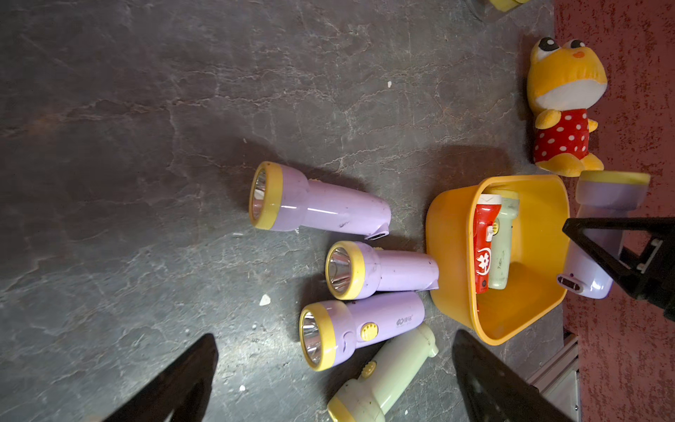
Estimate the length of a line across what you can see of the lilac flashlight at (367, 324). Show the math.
Real span ≈ 12.0 cm
Edge pixels: (300, 341), (424, 310)
Span in the image = √((424 - 300)² + (341 - 310)²) = 128 px
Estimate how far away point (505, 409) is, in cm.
6.8
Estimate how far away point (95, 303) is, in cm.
14.4
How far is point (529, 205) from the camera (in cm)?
37.3
